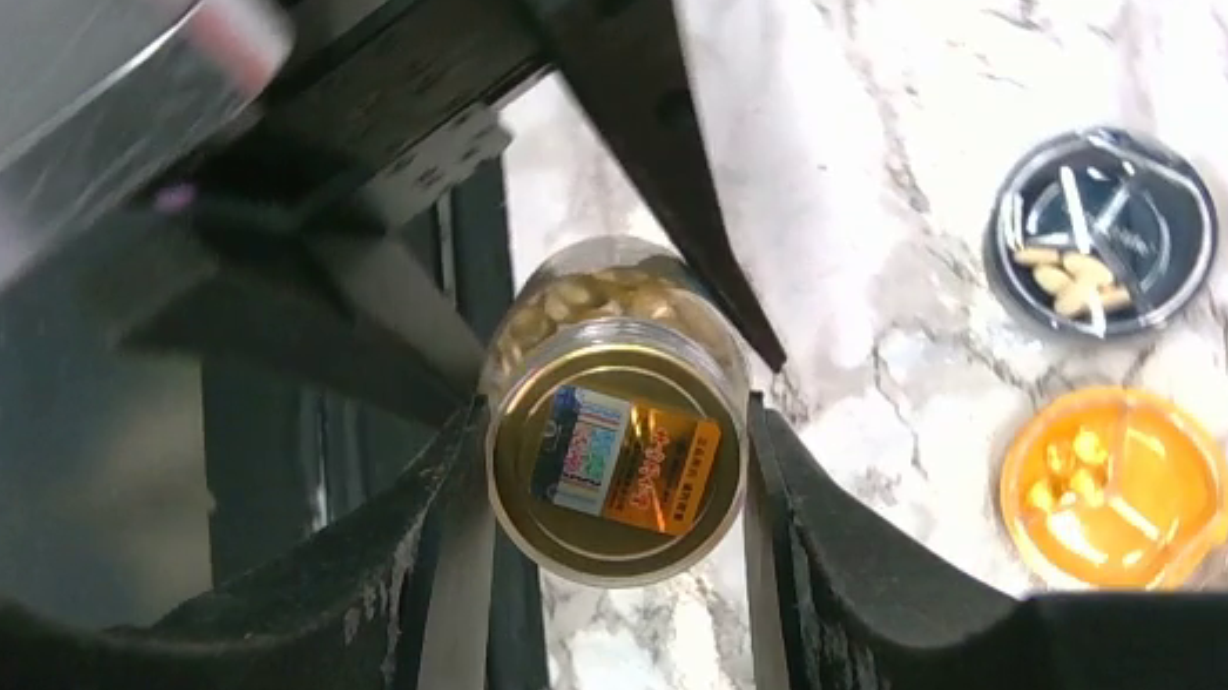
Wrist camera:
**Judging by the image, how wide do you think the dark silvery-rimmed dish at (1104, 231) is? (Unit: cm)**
7.6

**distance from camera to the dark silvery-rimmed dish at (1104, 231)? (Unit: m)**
0.327

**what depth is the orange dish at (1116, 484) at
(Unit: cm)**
32.5

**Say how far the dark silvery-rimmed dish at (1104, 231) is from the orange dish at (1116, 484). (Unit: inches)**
3.5

